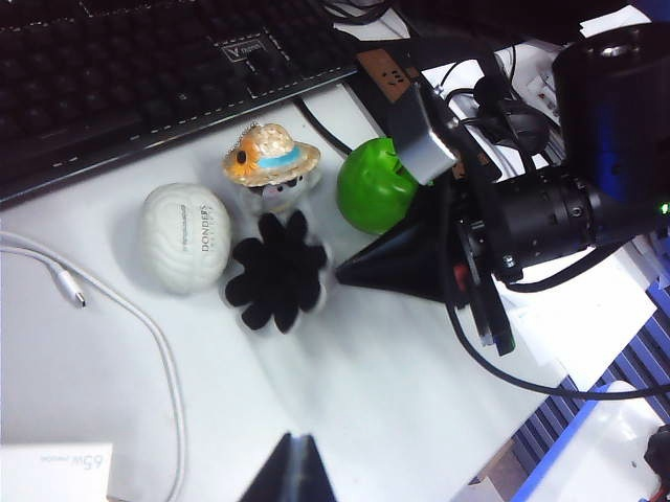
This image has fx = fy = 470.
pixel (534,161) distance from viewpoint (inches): 24
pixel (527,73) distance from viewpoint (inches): 27
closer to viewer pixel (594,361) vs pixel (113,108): pixel (113,108)
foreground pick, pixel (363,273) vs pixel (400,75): pixel (363,273)
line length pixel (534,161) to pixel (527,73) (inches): 6
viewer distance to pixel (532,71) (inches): 28
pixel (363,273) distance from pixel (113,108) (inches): 8
